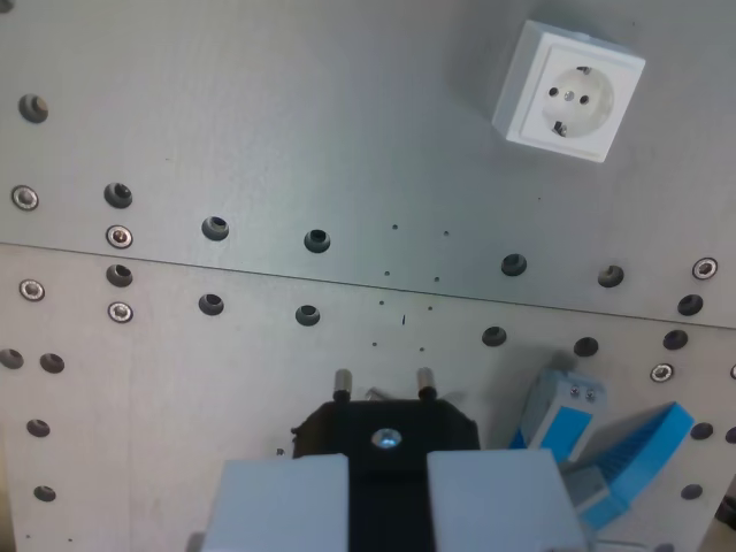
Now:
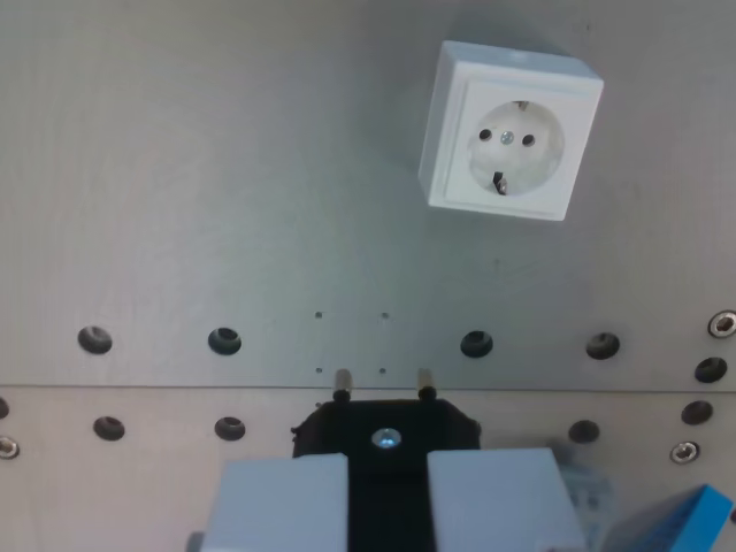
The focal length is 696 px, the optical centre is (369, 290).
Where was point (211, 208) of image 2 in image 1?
[327, 130]
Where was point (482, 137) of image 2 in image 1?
[551, 93]
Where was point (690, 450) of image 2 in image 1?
[666, 371]
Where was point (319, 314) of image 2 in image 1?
[395, 226]
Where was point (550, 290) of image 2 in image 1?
[577, 226]
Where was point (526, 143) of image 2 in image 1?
[582, 101]
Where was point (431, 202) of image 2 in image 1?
[508, 137]
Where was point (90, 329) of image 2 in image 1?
[213, 219]
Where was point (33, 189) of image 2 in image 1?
[193, 99]
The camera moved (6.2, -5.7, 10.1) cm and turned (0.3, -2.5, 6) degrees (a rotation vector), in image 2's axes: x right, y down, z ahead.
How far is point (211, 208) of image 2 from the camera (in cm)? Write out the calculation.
Same point in image 1: (327, 130)
Lens distortion: small
With the camera's turn undone = (327, 130) rotated by (-0.3, 2.5, -6) degrees = (341, 138)
Disparity in x = 341 - 211 = 130 px
Pixels from centre = 341 - 369 = -28 px
Depth = (focal length * move right - pixels from centre * move ahead) / disparity = (696 * 6.2 - (-28) * 10.1) / 130 = (4315.2 - (-282.8)) / 130 = 4598 / 130 = 35.4 cm
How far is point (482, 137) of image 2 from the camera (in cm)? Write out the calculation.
Same point in image 1: (551, 93)
Lens distortion: small
With the camera's turn undone = (551, 93) rotated by (-0.3, 2.5, -6) degrees = (562, 75)
Disparity in x = 562 - 482 = 80 px
Pixels from centre = 562 - 369 = 193 px
Depth = (focal length * move right - pixels from centre * move ahead) / disparity = (696 * 6.2 - 193 * 10.1) / 80 = (4315.2 - 1949.3) / 80 = 2365.9 / 80 = 29.6 cm
